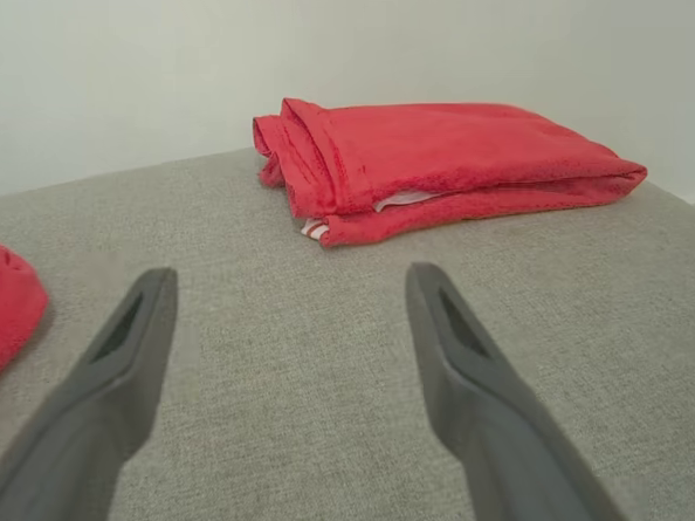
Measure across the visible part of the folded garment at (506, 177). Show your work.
Physical size ≈ 23.7 cm
Endpoints: (261, 171), (641, 181)
Apparent size = √((641 - 261)² + (181 - 171)²) = 380 px
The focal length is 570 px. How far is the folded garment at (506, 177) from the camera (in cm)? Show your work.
Depth = focal length × physical size / apparent size = 570 × 23.7 / 380 = 35.5 cm
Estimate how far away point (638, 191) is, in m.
0.36
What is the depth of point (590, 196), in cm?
34.5
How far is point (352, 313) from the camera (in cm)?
27.1
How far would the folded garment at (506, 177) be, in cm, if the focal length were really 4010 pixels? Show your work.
Depth = focal length × physical size / apparent size = 4010 × 23.7 / 380 = 250.1 cm
